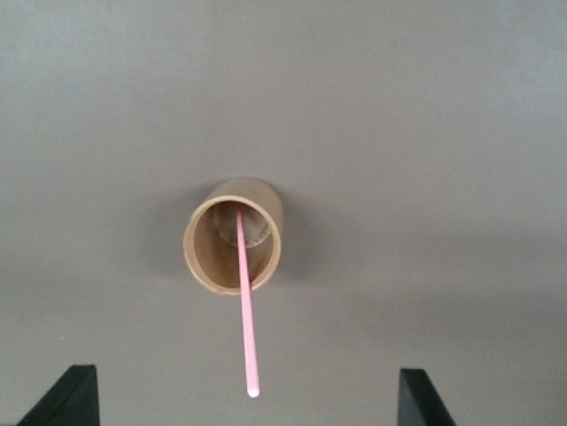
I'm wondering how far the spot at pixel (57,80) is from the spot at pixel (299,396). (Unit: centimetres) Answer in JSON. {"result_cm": 42.1}
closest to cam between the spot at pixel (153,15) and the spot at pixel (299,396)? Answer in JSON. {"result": "spot at pixel (153,15)"}
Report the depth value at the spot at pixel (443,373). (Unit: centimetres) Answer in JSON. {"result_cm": 56.5}
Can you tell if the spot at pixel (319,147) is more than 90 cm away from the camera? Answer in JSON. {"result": false}
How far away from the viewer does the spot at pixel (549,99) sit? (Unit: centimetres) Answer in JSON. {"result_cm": 50.0}
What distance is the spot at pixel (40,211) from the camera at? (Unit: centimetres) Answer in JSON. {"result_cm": 53.6}
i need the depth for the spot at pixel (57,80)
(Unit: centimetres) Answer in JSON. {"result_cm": 50.7}
